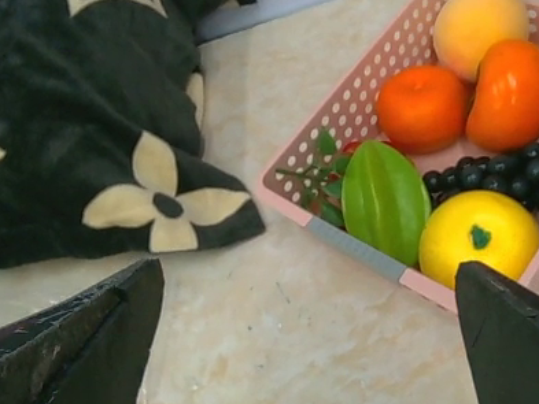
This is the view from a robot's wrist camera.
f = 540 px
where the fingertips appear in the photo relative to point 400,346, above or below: above
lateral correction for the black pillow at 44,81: left
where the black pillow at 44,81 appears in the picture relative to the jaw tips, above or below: above
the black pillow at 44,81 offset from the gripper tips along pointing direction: 0.29 meters
